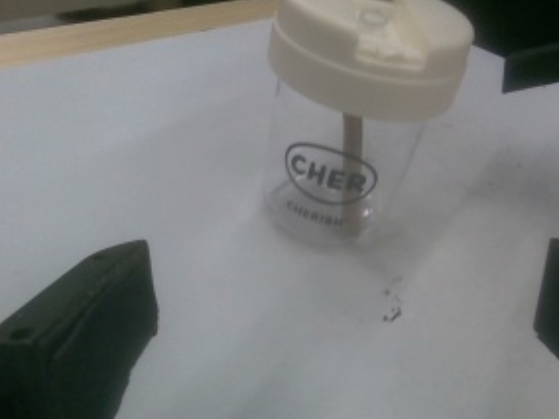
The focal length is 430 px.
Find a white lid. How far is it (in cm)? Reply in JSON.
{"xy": [369, 50], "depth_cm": 14.9}
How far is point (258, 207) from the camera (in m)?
0.25
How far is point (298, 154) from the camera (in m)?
0.20
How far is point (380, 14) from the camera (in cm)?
15.8
